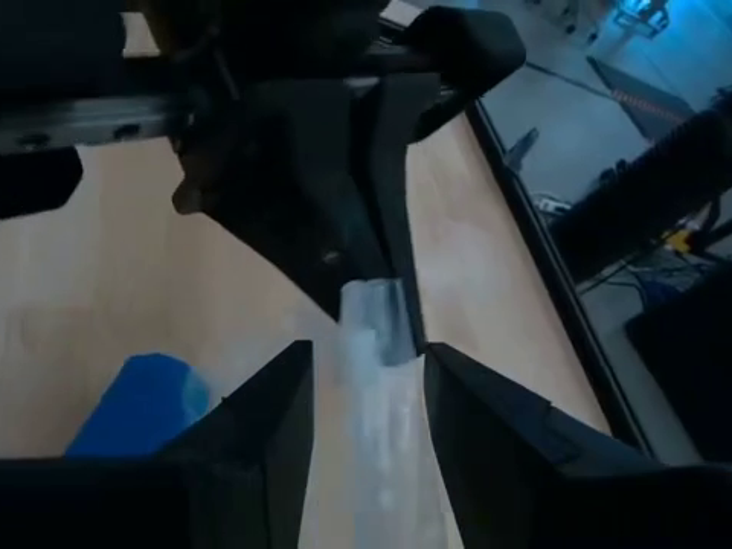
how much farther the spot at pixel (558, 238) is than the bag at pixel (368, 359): 0.94 meters
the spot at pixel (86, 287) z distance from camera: 0.28 meters
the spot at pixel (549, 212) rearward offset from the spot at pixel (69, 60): 2.24 meters
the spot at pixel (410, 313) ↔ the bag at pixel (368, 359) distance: 0.02 meters
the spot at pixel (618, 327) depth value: 2.09 meters
